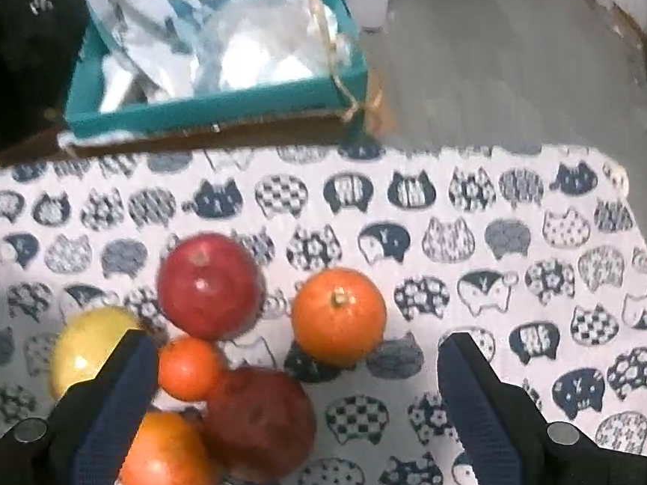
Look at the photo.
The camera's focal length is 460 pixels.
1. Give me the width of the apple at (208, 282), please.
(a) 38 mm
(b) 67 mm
b
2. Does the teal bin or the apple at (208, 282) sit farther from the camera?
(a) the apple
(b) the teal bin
b
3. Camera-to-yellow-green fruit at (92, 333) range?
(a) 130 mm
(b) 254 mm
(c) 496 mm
b
